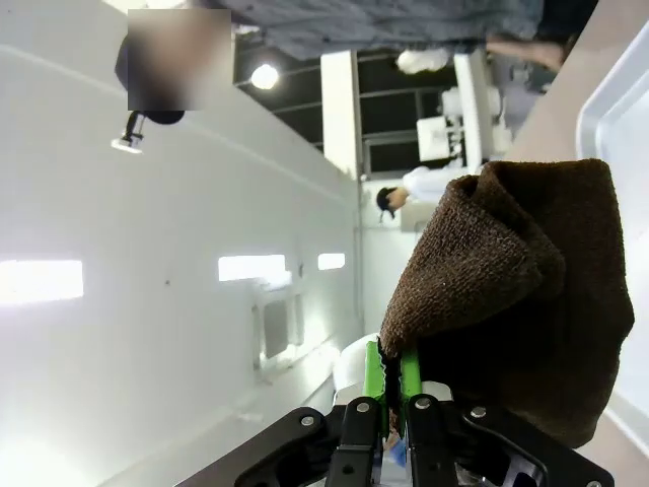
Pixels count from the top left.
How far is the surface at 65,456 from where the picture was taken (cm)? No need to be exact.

The depth is 121 cm.

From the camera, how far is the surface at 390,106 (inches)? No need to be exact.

250 in from the camera.

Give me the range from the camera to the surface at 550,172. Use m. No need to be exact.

Maybe 0.12 m.

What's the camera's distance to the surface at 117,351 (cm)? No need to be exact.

Estimated at 165 cm.

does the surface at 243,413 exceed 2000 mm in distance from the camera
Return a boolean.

true

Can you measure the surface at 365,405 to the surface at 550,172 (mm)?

110 mm

